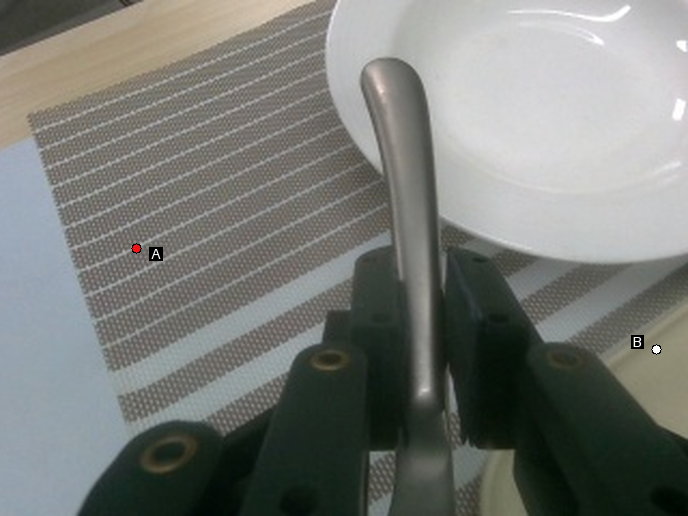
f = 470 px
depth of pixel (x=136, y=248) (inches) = 8
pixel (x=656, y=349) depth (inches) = 7
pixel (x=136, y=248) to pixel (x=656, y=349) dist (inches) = 9
